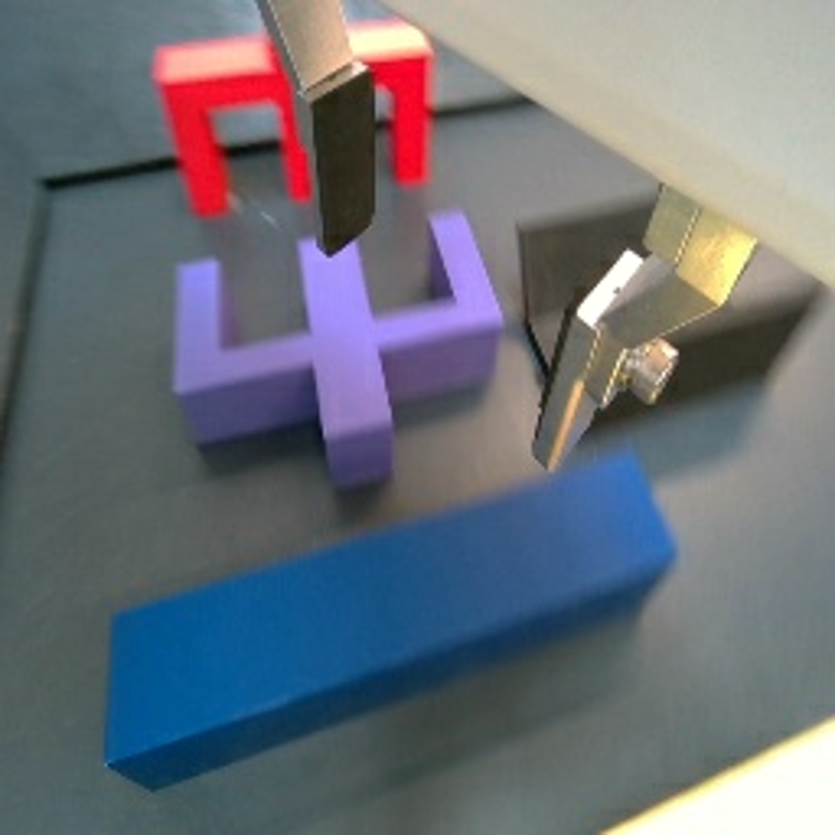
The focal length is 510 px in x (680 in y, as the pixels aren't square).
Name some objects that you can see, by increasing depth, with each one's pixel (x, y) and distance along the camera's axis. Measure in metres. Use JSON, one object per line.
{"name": "blue rectangular block", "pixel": [239, 667], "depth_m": 0.166}
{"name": "purple plastic block", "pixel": [353, 363], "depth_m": 0.236}
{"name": "red plastic block", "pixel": [194, 79], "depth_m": 0.283}

